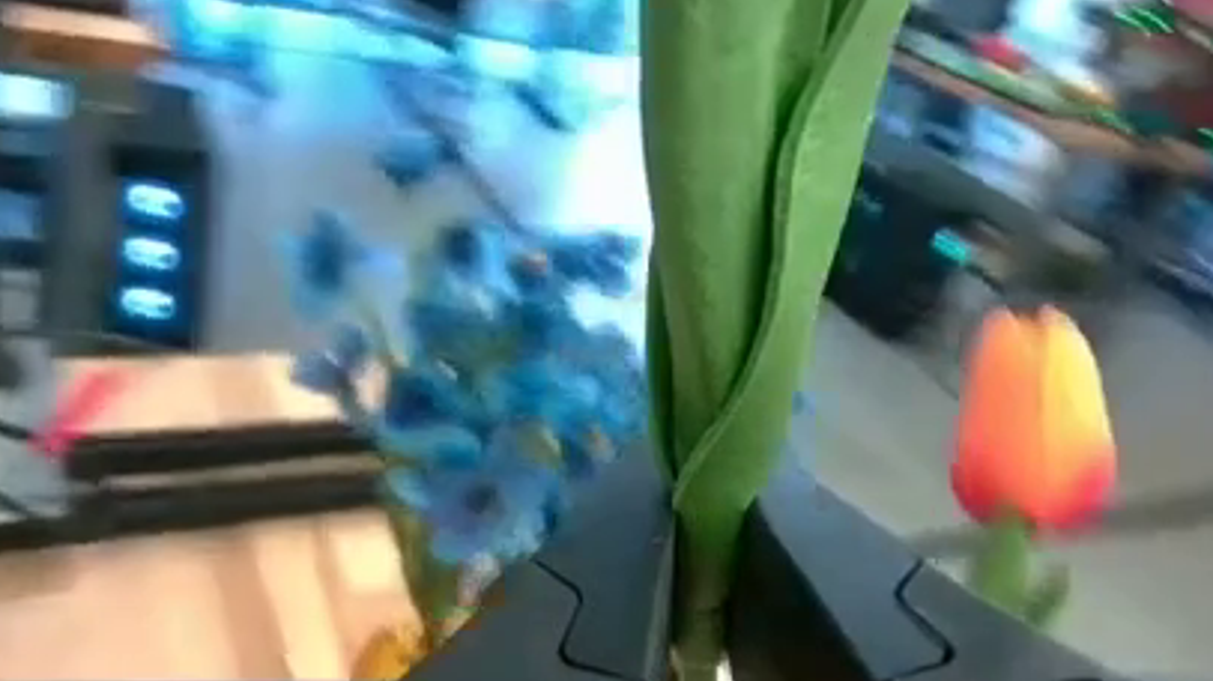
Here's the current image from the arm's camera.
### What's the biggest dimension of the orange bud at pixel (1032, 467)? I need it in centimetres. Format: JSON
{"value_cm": 4.6}

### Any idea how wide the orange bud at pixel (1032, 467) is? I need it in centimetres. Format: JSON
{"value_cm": 3.1}

